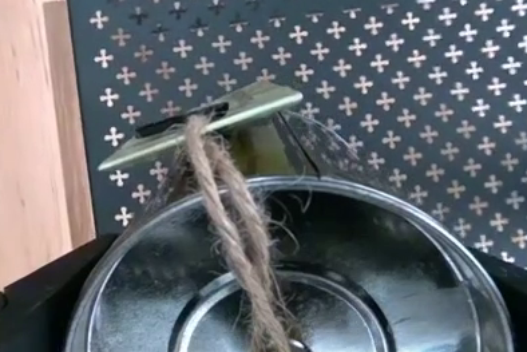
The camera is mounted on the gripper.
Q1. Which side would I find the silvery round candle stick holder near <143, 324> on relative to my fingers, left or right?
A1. Left.

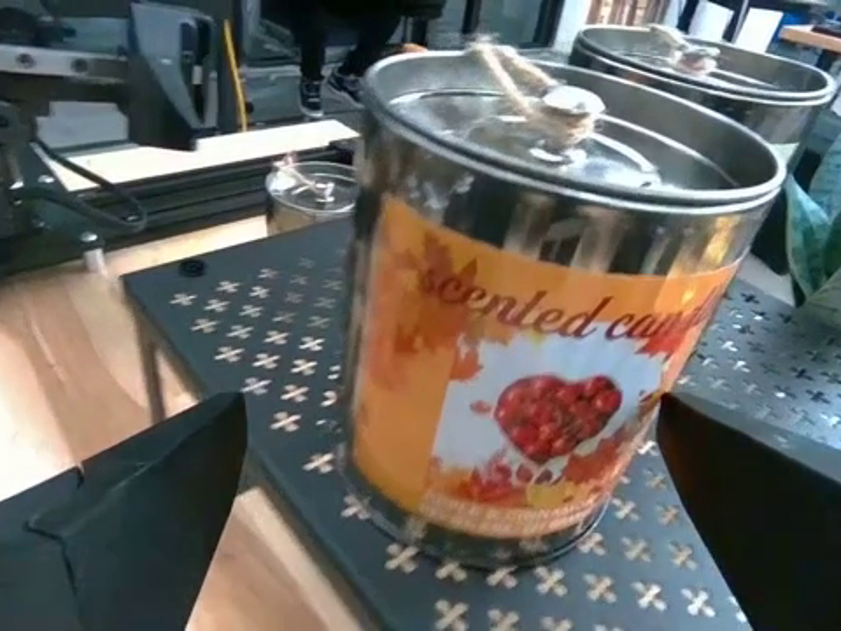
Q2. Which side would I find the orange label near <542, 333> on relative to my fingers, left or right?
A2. Right.

